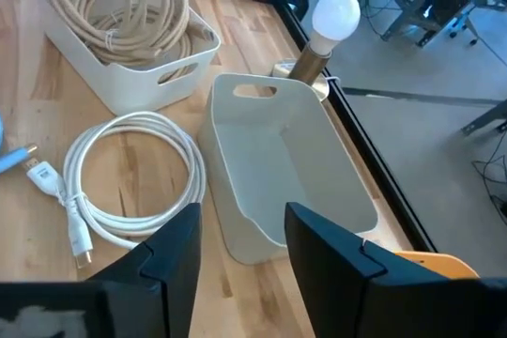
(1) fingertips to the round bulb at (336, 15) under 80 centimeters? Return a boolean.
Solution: True
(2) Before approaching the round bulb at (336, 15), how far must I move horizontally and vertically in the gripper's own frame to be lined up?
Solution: Right: 13.0 centimeters; up: 10.0 centimeters
